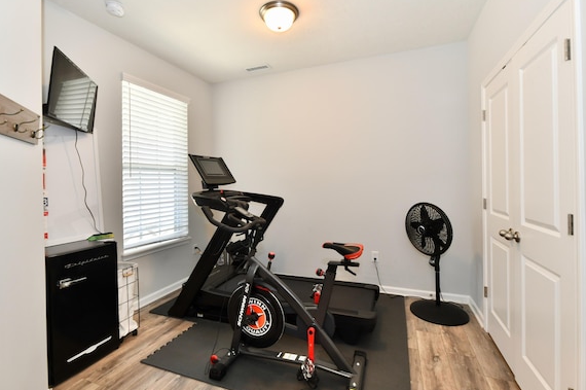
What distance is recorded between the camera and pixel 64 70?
1.95 m

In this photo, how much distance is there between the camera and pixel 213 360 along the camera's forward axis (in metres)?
1.88

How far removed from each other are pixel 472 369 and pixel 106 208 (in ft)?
10.9

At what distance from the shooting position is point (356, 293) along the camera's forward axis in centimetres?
277

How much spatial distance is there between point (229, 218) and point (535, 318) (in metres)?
1.99

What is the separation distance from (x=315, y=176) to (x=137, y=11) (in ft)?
8.01

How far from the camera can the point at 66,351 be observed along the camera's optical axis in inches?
73.0

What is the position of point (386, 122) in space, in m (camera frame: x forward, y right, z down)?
(3.22, 1.11, -0.86)

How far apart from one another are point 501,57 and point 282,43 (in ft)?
6.56

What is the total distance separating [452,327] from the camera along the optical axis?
2462mm

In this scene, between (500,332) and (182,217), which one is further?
(182,217)

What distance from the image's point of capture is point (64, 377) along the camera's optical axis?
1844mm

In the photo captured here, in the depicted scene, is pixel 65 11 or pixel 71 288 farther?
pixel 65 11

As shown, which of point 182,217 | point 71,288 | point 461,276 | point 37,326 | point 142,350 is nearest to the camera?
point 37,326

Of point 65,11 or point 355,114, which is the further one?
point 355,114

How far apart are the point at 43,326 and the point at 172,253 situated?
1.81m

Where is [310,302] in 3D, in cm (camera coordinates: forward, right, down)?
(261, 17, 100)

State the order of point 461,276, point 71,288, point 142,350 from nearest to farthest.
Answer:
1. point 71,288
2. point 142,350
3. point 461,276

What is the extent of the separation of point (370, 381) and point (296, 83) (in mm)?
3266

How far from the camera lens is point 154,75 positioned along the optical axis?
3.16 meters

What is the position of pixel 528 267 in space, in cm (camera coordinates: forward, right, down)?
(158, 136, 41)

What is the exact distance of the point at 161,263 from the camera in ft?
10.7

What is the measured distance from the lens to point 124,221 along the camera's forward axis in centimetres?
283
